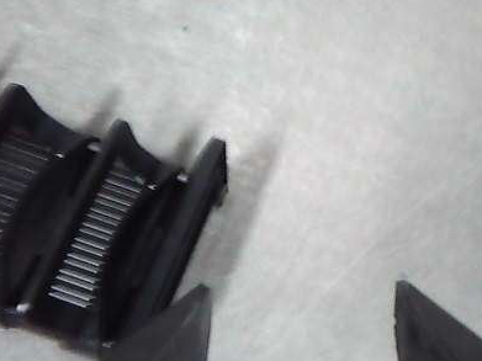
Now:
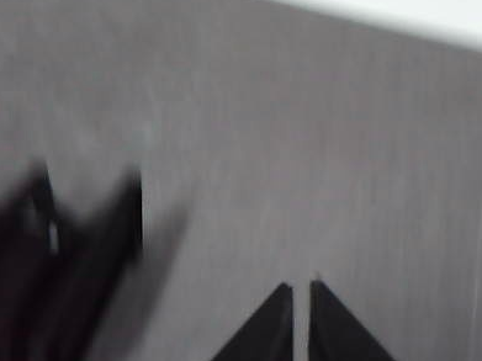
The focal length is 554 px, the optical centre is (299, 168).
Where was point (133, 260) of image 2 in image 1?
[219, 204]
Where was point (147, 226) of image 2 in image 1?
[232, 162]
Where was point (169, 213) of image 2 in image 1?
[256, 149]
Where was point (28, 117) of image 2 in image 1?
[113, 11]
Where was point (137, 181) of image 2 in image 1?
[220, 152]
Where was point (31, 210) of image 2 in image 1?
[112, 169]
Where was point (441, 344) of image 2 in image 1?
out of view
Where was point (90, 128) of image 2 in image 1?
[178, 30]
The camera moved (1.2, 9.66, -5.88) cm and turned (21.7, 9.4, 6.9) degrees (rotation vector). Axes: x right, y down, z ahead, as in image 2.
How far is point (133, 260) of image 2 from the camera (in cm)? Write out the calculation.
Same point in image 1: (219, 204)
Lens distortion: small
With the camera's turn undone = (219, 204) rotated by (-21.7, -9.4, -6.9) degrees = (127, 455)
Parallax in y = 455 - 260 = 195 px
Pixels from centre = 455 - 168 = 287 px
Depth = (focal length * move down - pixels from centre * move ahead) / parallax = (554 * 9.66 - 287 * (-5.88)) / 195 = (5351.64 - (-1687.56)) / 195 = 7039.2 / 195 = 36.1 cm
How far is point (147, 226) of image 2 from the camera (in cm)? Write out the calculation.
Same point in image 1: (232, 162)
Lens distortion: small
With the camera's turn undone = (232, 162) rotated by (-21.7, -9.4, -6.9) degrees = (141, 401)
Parallax in y = 401 - 226 = 175 px
Pixels from centre = 401 - 168 = 233 px
Depth = (focal length * move down - pixels from centre * move ahead) / parallax = (554 * 9.66 - 233 * (-5.88)) / 175 = (5351.64 - (-1370.04)) / 175 = 6721.68 / 175 = 38.4 cm
